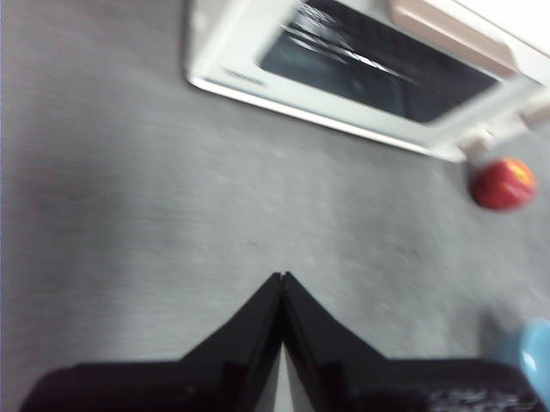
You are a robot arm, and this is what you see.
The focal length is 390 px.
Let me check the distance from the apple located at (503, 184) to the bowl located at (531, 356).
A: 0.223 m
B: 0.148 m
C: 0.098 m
A
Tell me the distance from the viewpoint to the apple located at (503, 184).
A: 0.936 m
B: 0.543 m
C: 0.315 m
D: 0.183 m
B
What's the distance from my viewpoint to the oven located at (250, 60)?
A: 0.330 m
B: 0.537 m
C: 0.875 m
A
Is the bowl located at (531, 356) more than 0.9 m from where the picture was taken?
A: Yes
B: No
B
